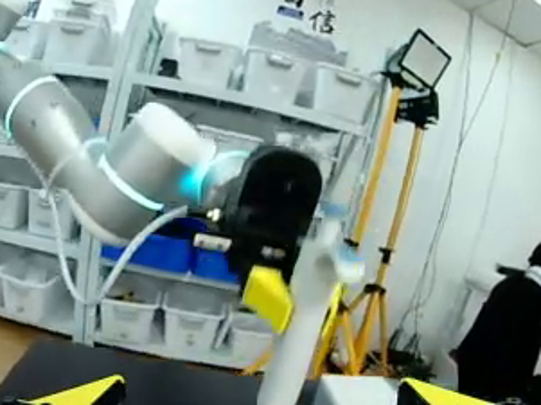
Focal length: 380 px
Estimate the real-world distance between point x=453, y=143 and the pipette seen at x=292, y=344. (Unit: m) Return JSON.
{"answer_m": 2.54}

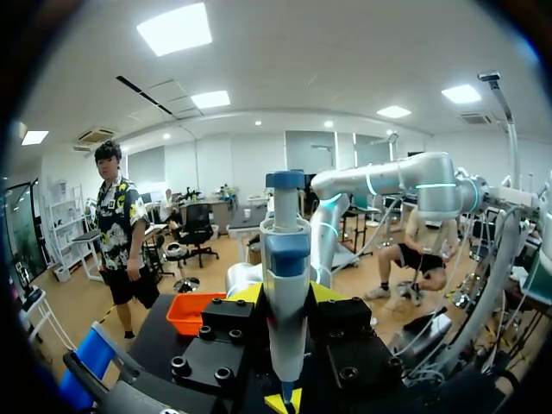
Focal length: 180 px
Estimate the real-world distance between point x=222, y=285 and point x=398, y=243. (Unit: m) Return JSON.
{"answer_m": 2.02}

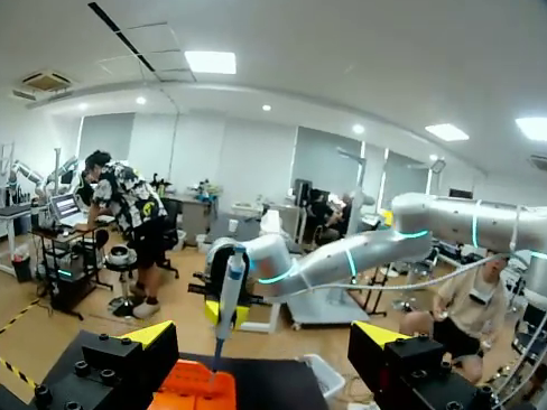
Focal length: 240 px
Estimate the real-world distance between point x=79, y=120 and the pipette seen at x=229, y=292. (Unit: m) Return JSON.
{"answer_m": 6.67}

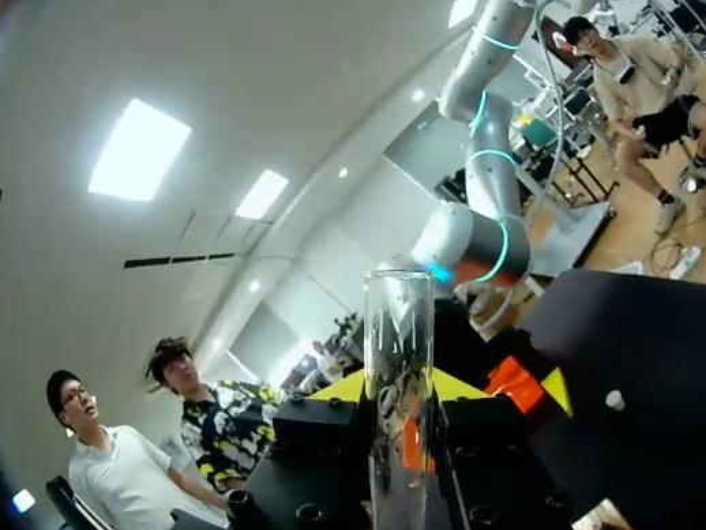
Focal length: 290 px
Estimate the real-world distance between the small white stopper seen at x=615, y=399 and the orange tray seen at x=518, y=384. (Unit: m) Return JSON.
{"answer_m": 0.17}

